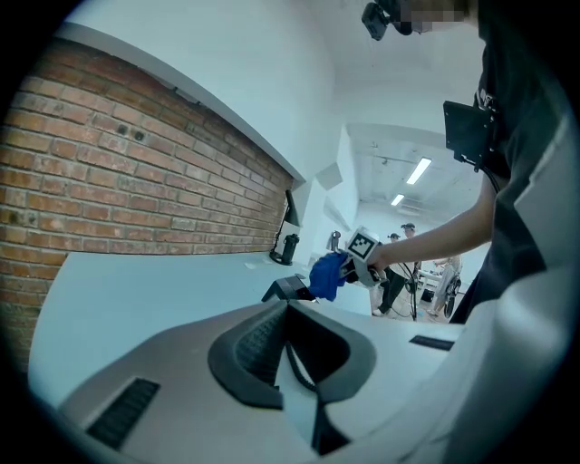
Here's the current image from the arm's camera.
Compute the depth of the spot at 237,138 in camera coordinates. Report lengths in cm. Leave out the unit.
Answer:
62.4
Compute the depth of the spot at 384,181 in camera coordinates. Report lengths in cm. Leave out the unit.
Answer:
389.3
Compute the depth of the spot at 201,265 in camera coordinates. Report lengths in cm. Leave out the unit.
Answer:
53.2
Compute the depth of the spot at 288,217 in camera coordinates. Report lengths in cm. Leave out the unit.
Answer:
92.7
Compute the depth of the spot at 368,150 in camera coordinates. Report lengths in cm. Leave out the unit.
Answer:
283.3
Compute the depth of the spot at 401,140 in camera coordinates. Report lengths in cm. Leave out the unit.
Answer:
104.1
